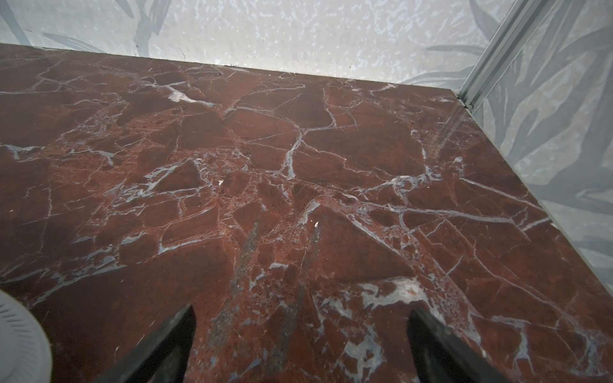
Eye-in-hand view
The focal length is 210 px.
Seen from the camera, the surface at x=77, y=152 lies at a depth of 22.3 cm.
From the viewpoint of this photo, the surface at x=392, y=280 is 17.2 cm away.
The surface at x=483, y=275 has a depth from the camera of 18.1 cm.
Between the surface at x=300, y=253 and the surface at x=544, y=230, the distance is 24.7 cm.
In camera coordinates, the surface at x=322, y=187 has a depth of 22.3 cm.
